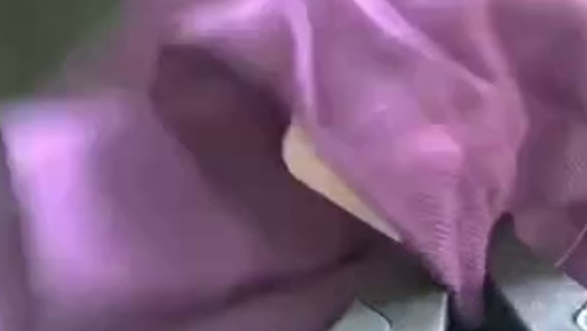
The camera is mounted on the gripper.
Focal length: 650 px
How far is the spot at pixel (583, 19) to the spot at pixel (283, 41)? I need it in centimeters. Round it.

around 5 cm

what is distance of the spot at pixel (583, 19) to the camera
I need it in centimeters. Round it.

around 9 cm

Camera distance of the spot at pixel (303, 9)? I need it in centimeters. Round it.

around 11 cm

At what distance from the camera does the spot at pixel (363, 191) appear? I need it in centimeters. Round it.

around 9 cm

